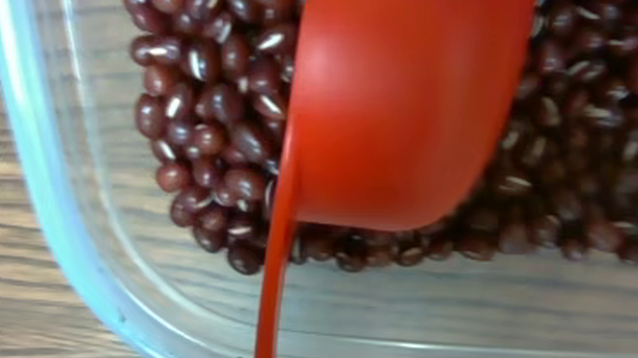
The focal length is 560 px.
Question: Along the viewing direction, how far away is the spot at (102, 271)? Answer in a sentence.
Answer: From where the picture was taken, the spot at (102, 271) is about 17.8 centimetres away.

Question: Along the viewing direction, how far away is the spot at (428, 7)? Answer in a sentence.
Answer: From where the picture was taken, the spot at (428, 7) is about 8.7 centimetres away.

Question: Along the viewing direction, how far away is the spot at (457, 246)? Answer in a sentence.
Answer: From where the picture was taken, the spot at (457, 246) is about 12.4 centimetres away.

